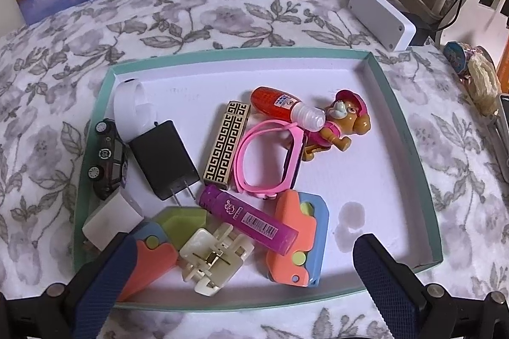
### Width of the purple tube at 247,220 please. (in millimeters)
It measures about 20 millimeters.

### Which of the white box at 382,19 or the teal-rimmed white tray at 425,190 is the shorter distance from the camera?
That's the teal-rimmed white tray.

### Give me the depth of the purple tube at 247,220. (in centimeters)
Approximately 17.8 centimeters.

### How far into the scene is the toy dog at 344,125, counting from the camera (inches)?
It's roughly 8.2 inches from the lens.

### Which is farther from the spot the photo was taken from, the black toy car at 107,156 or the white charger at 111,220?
The black toy car is deeper.

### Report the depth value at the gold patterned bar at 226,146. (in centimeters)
It's 21.4 centimeters away.

